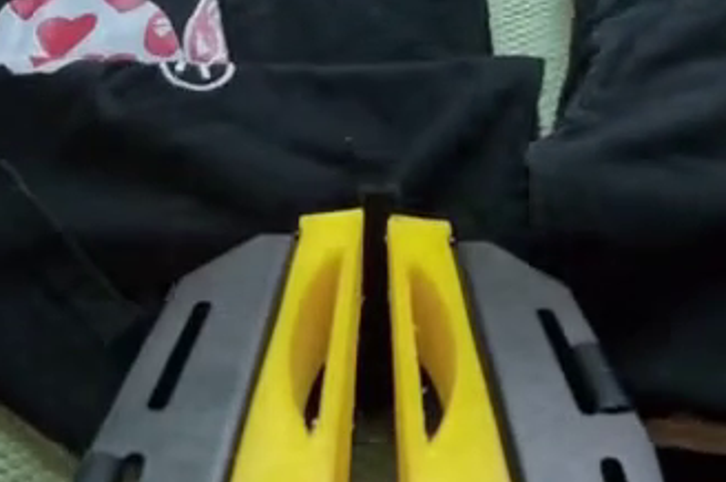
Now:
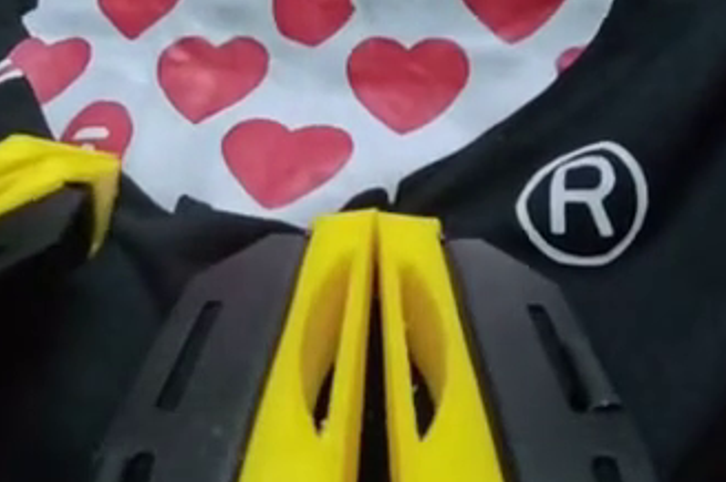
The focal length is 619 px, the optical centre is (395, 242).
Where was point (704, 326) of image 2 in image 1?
out of view
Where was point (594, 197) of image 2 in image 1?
out of view
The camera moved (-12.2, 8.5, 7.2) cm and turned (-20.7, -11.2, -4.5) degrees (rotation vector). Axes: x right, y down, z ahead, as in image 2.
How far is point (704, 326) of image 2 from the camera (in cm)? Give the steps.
In image 1: out of view, so can't triangulate
Depth: about 17.8 cm
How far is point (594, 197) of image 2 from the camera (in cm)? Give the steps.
In image 1: out of view, so can't triangulate
Depth: about 18.5 cm
